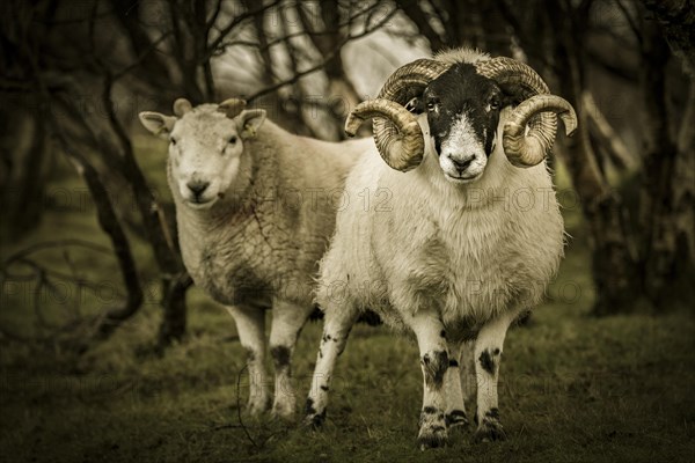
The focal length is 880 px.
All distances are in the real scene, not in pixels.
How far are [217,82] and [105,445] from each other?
30.8 feet

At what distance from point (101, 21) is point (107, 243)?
4.35 m

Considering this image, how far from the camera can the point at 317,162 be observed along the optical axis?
7.91m

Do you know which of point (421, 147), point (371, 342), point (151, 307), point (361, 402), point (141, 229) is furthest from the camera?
point (141, 229)

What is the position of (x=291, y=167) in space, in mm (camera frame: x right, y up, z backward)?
(-491, 562, -7707)

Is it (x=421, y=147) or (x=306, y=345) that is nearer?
(x=421, y=147)

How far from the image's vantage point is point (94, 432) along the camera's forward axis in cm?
743

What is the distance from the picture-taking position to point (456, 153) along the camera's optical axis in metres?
5.30

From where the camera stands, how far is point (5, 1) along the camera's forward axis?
32.8 feet

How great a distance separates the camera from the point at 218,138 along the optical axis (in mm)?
7160

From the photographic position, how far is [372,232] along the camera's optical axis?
20.7 ft

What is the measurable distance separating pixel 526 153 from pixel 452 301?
107cm

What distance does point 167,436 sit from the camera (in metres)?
6.98

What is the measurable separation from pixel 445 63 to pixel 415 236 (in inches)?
46.2

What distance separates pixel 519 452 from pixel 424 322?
1040 millimetres

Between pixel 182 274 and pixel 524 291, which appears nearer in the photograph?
pixel 524 291

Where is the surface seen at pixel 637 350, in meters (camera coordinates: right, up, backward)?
(2.71, -1.11, -8.23)

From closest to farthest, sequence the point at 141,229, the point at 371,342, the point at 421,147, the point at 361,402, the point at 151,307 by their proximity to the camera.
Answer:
the point at 421,147, the point at 361,402, the point at 371,342, the point at 151,307, the point at 141,229

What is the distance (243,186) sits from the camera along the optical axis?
739 cm

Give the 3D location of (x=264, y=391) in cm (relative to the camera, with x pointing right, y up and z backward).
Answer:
(-70, -136, -750)

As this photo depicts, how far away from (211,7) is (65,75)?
295 cm

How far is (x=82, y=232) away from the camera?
1814 cm

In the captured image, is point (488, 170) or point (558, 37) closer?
point (488, 170)
